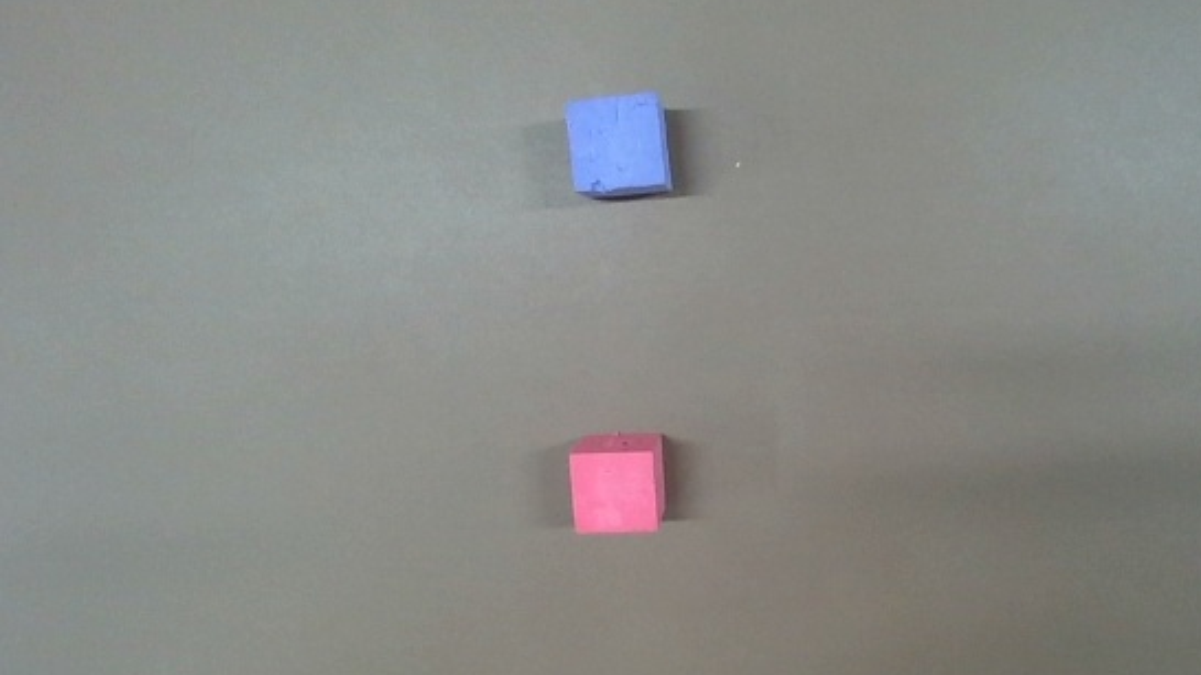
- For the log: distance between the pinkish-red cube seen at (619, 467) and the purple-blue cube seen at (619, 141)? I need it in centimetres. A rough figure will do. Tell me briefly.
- Close to 22 centimeters.
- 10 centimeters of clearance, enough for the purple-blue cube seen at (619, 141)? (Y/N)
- Y
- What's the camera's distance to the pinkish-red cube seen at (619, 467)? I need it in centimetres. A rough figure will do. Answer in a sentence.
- The camera is 60 centimeters from the pinkish-red cube seen at (619, 467).
